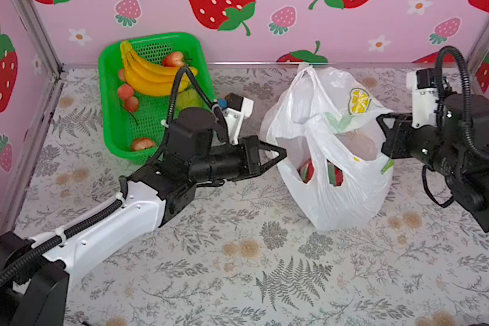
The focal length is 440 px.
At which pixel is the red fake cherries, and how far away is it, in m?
(125, 92), 1.133 m
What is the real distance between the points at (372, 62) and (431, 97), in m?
0.628
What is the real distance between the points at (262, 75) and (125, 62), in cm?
37.2
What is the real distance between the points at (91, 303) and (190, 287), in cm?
18.9
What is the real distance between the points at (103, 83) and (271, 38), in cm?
46.1
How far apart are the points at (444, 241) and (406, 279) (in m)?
0.125
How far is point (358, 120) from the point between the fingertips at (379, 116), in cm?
3.7
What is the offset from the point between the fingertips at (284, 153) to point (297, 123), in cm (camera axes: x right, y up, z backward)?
2.6, 5.2, -2.1
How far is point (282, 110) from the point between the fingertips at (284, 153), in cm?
7.7
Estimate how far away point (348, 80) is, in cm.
83.8
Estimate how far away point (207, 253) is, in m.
0.903
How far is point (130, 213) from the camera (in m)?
0.556
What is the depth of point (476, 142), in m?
0.567
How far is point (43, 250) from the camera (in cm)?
46.3
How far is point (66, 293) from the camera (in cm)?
44.9
